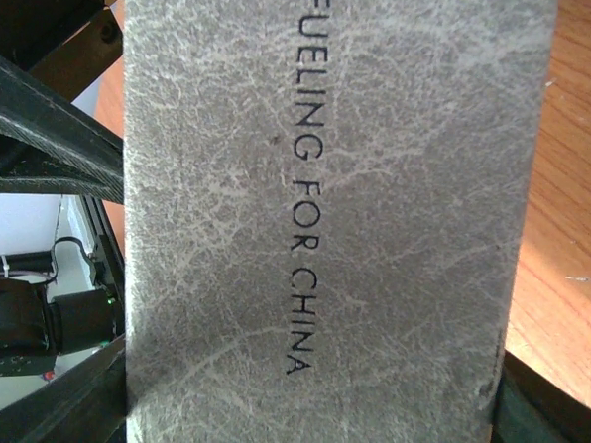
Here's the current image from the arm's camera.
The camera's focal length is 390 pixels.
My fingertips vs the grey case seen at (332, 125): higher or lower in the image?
Lower.

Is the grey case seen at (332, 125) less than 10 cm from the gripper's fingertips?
Yes.

